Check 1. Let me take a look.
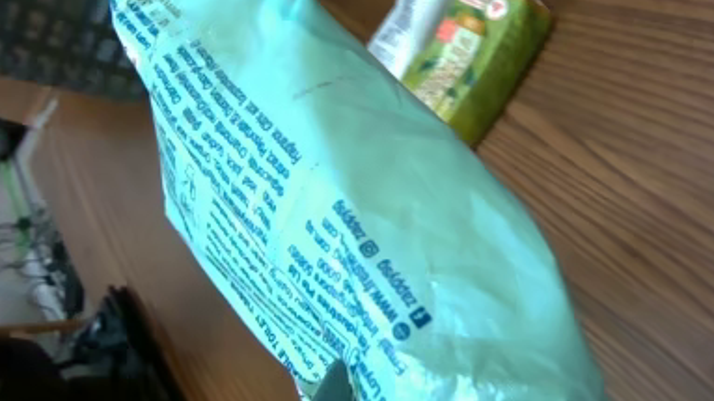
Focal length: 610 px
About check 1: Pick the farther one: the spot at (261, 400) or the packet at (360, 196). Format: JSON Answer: {"answer": "spot at (261, 400)"}
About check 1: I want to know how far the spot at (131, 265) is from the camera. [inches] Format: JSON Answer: {"answer_in": 26.3}
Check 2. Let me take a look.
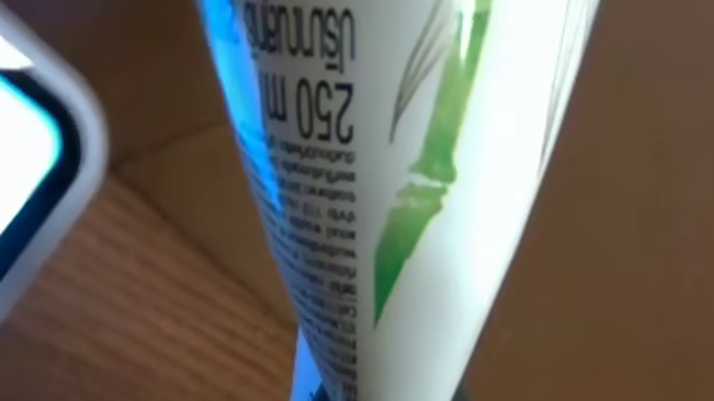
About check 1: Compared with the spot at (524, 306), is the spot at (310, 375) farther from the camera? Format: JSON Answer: {"answer": true}
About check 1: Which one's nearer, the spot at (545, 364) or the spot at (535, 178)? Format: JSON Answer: {"answer": "spot at (545, 364)"}
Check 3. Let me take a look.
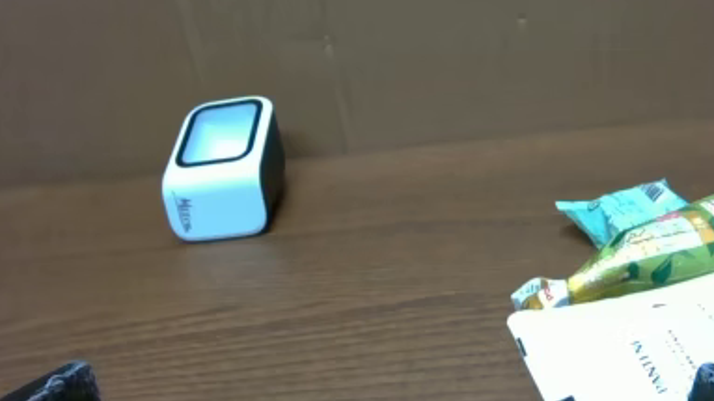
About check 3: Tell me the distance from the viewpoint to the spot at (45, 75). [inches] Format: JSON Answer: {"answer_in": 27.3}
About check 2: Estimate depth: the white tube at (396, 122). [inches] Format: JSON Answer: {"answer_in": 2.1}
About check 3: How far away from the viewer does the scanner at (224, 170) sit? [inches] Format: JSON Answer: {"answer_in": 20.3}
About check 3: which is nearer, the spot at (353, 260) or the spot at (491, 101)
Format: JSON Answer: {"answer": "spot at (353, 260)"}
